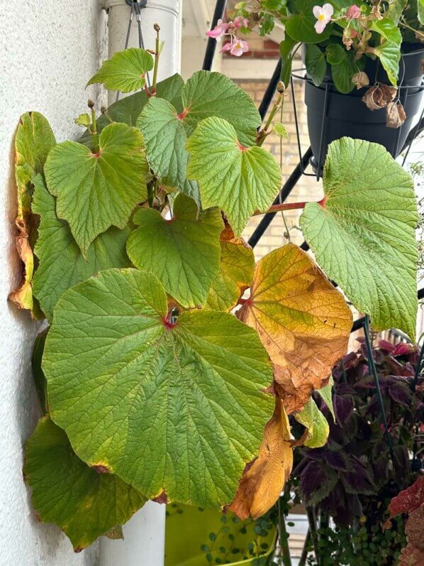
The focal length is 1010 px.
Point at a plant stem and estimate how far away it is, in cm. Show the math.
Pixel: (288, 207)
Edges: (252, 214), (325, 200)
Span in the image = sqrt((325 - 252)^2 + (214 - 200)^2) = 74 px
Real span ≈ 8.1 cm
Depth = focal length * real span / span in the image = 1010 * 8.1 / 74 = 110.6 cm
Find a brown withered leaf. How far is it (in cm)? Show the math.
Pixel: (24, 173)
Edges: (21, 307), (34, 112)
Span in the image = sqrt((34 - 21)^2 + (307 - 112)^2) = 195 px
Real span ≈ 20.0 cm
Depth = focal length * real span / span in the image = 1010 * 20.0 / 195 = 103.6 cm
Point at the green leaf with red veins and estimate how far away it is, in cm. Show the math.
Pixel: (157, 388)
Edges: (59, 299), (242, 467)
Span in the image = sqrt((242 - 59)^2 + (467 - 299)^2) = 248 px
Real span ≈ 24.7 cm
Depth = focal length * real span / span in the image = 1010 * 24.7 / 248 = 100.6 cm
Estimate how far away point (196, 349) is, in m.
1.022
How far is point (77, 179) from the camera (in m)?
1.056
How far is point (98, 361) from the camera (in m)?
1.000
